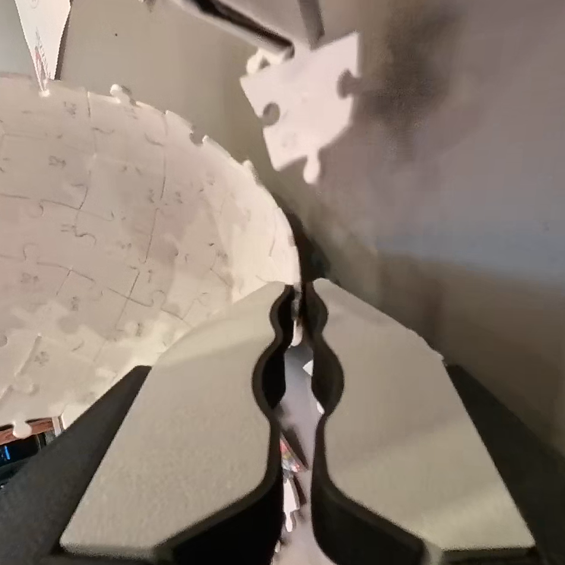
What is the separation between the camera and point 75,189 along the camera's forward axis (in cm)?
17.2

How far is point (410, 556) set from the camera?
6.0 cm

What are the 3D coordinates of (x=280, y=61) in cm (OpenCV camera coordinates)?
(0.0, -5.3, 12.2)

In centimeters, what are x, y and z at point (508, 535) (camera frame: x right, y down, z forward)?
(3.0, 3.4, 6.0)

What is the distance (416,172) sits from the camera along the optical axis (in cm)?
11.3

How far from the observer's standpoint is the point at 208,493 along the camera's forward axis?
2.66 inches

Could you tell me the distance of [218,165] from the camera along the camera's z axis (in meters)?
0.158

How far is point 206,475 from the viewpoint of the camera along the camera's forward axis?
0.071m

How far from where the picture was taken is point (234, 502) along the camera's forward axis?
0.066 m

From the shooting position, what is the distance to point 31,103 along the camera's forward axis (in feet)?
0.495

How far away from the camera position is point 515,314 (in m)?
0.097
